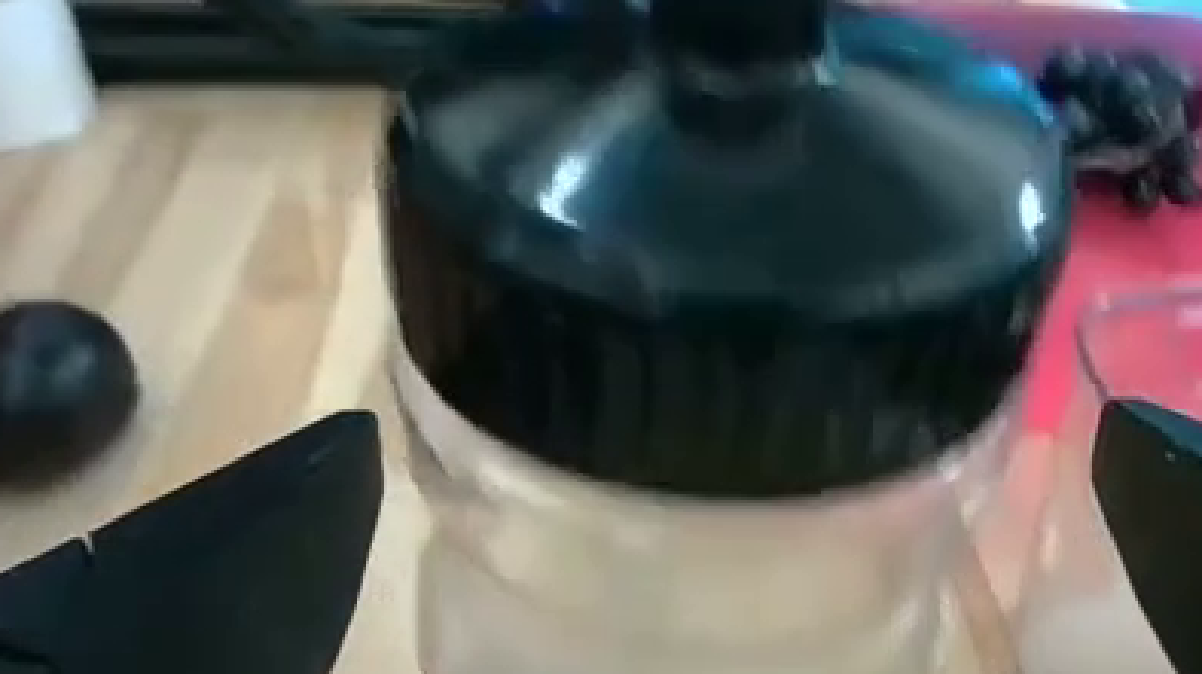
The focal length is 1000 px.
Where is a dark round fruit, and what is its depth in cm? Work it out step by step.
Location: (35, 404)
Endpoints: (36, 303), (36, 483)
Size in the image = 483 - 303 = 180 px
Actual size ≈ 5.5 cm
Distance = focal length · actual size / size in the image = 1000 · 5.5 / 180 = 30.6 cm
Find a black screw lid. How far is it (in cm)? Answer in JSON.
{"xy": [602, 309], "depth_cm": 7.8}
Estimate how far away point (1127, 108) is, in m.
0.462
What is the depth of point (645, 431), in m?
0.085
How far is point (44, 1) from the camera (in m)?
0.453
